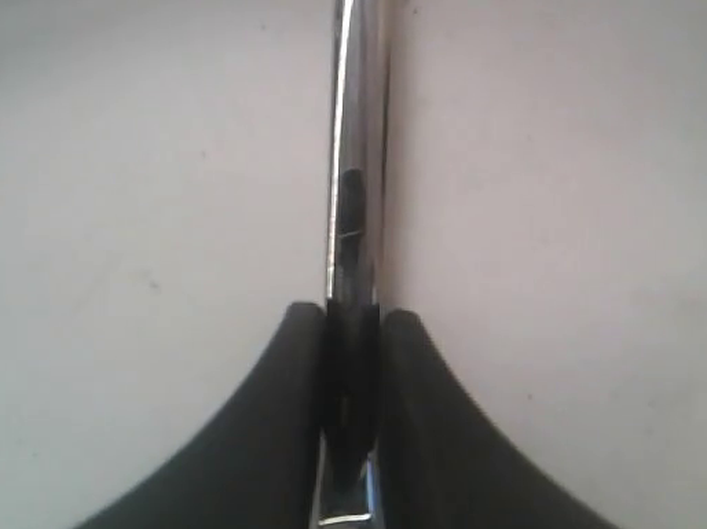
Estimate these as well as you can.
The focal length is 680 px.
(1) What's the z-distance of the steel table knife at pixel [361, 127] from the camera? Measure in centimeters. Reply in plain English.
Solution: The steel table knife at pixel [361, 127] lies at roughly 12.4 cm from the camera.
(2) what depth is the surface at [10, 252] at
Measure in centimeters. Reply in plain English.
Solution: The depth of the surface at [10, 252] is 13.1 cm.
(3) distance from the surface at [358, 77] to the steel table knife at pixel [361, 127]? Measure in centimeters. Reply in plain English.
Solution: The real-world distance between the surface at [358, 77] and the steel table knife at pixel [361, 127] is approximately 0.9 cm.
(4) Depth reading at the surface at [150, 480]? Measure in centimeters. Reply in plain English.
Solution: In camera coordinates, the surface at [150, 480] has a depth of 7.8 cm.
